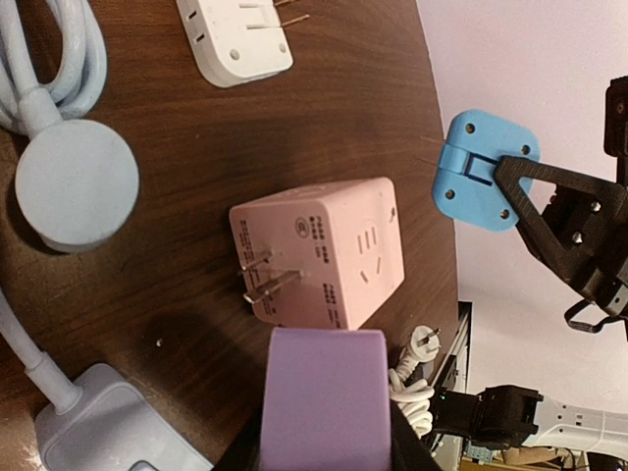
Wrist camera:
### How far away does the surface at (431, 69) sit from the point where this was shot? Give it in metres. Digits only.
0.415

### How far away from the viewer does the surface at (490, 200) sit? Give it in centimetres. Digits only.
17.1

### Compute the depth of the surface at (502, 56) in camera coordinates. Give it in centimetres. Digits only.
39.2

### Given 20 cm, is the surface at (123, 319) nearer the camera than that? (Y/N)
Y.

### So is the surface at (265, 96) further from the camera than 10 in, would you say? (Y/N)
N.

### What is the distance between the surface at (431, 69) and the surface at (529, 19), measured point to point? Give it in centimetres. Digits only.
18.6

